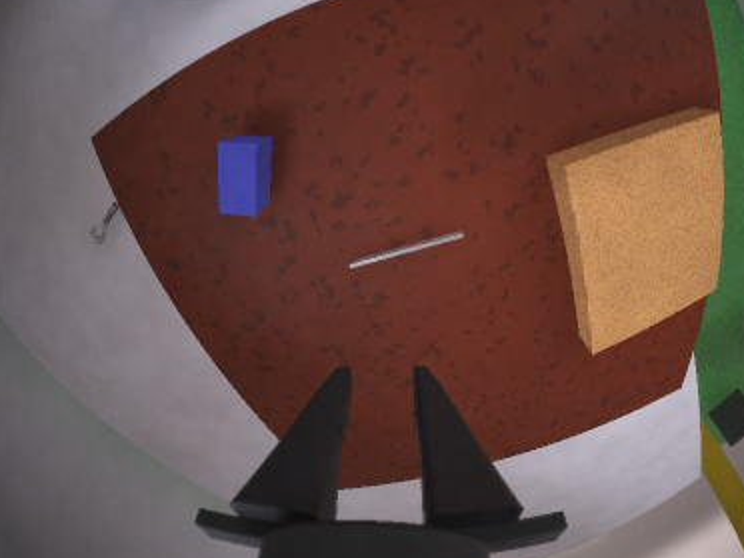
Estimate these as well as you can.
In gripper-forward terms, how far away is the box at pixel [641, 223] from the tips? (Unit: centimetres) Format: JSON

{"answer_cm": 7.1}

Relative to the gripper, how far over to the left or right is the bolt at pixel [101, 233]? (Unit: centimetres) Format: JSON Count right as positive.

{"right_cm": -21.2}

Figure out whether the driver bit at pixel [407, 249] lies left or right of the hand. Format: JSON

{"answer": "right"}

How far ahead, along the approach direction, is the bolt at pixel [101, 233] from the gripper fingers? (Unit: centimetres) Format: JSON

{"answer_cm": 8.0}

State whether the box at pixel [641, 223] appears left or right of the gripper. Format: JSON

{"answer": "right"}

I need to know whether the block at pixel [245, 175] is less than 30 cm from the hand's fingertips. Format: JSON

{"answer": true}

